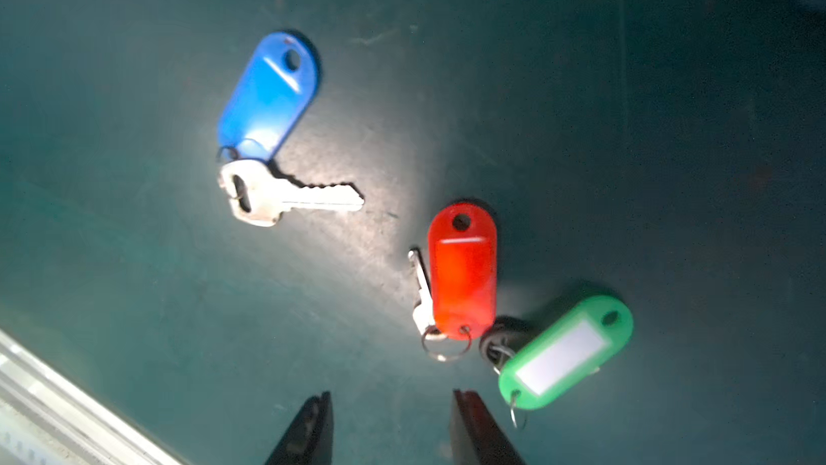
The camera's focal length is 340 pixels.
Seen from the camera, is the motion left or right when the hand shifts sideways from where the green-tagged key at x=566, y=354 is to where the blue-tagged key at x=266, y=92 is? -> left
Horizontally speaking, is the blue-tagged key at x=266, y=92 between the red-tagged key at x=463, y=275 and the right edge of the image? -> no
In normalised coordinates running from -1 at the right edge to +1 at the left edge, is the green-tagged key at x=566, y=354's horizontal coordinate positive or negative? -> negative
